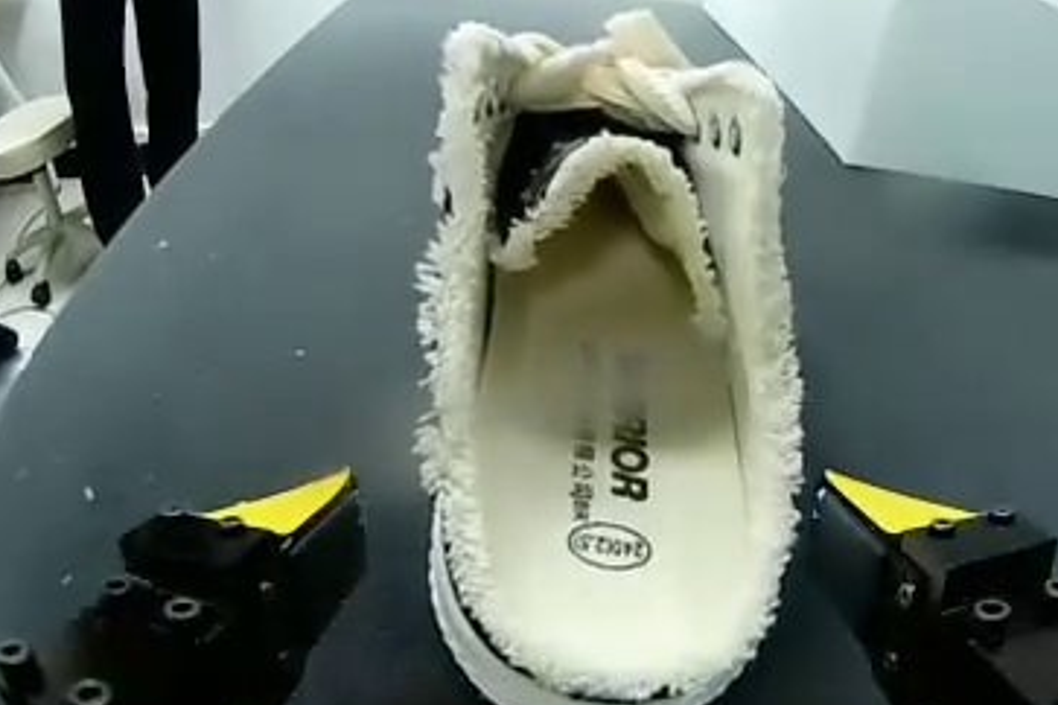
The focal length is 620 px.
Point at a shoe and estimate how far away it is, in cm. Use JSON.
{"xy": [607, 444], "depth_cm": 14.0}
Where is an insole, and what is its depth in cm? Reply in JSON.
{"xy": [613, 508], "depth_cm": 12.5}
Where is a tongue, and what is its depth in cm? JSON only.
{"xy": [622, 158], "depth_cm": 13.7}
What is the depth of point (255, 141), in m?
0.293
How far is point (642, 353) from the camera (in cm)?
16.2
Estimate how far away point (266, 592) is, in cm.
6.7
